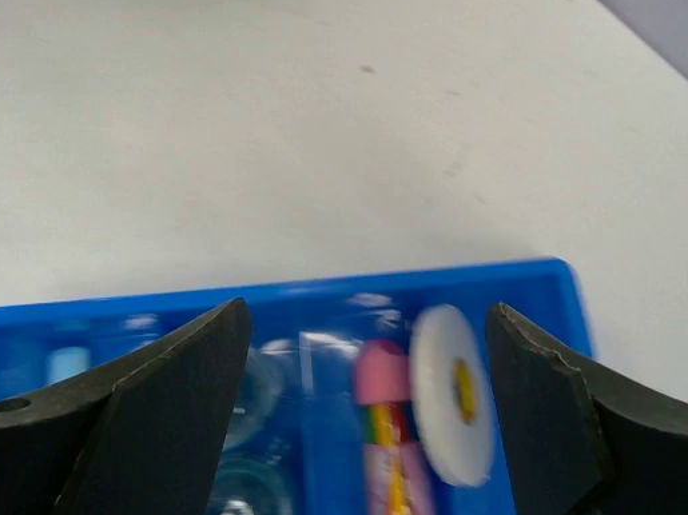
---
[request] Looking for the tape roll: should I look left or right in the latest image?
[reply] right
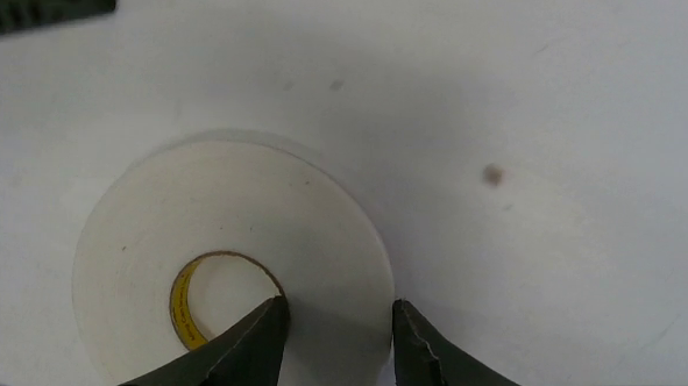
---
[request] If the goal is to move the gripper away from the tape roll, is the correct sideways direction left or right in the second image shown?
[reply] right
